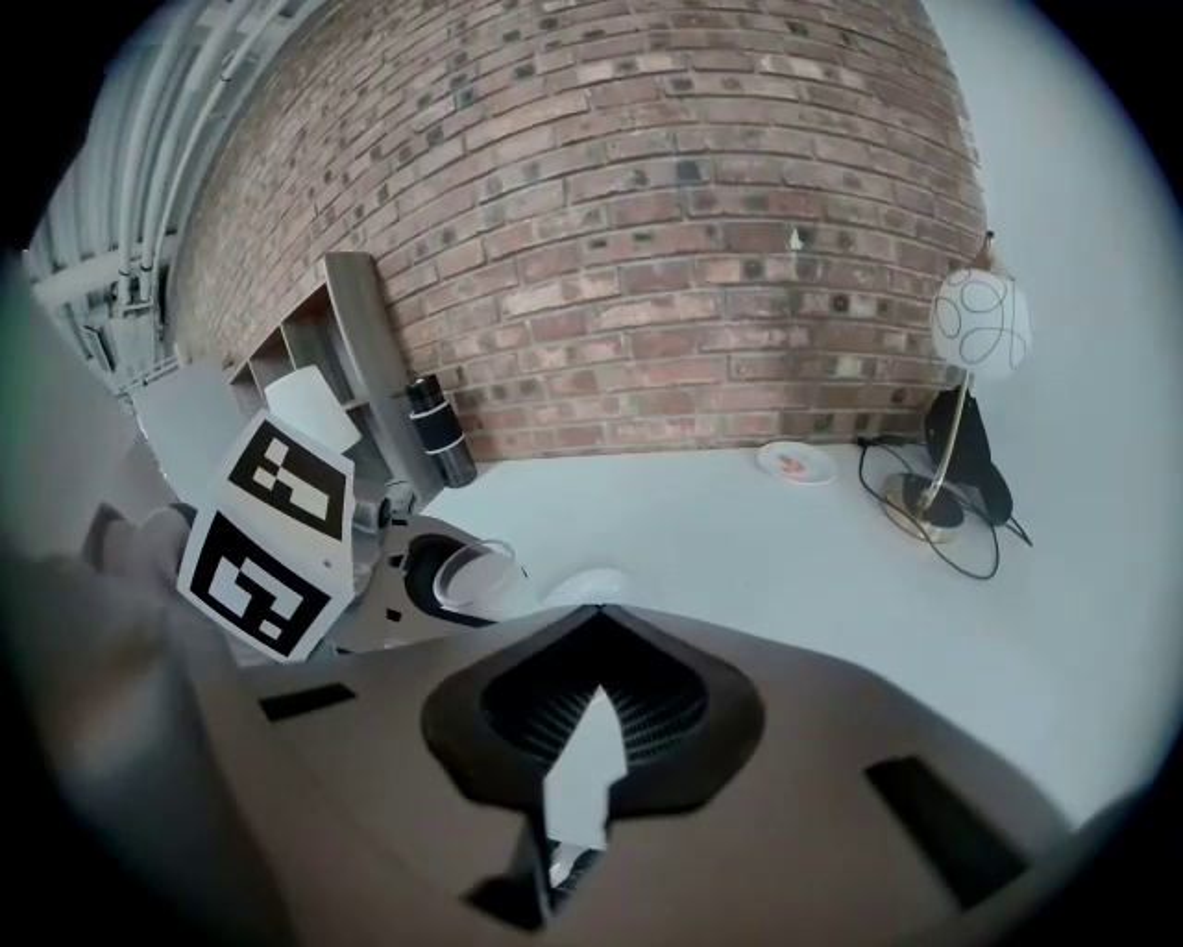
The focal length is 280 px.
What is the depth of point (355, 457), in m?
0.65
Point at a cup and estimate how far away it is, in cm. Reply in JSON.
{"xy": [453, 572], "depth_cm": 16.3}
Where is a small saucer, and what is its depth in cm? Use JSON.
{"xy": [793, 465], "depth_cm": 45.9}
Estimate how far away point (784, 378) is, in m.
0.46
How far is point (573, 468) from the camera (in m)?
0.59
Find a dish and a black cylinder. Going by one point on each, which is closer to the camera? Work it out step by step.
Dish: pixel (588, 590), depth ~ 31.9 cm
Black cylinder: pixel (440, 431), depth ~ 52.8 cm
Comparison: 31.9 < 52.8
Answer: dish
